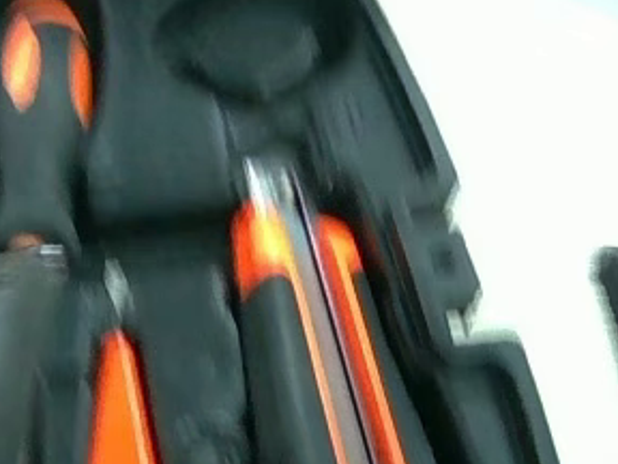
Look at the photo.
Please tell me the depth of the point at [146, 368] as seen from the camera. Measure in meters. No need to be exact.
0.17
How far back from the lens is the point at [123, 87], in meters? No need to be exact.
0.22
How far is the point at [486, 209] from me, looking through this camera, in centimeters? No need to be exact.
22
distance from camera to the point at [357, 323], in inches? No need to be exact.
7
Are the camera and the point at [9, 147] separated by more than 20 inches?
no
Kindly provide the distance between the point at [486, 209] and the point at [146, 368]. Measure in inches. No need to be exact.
4
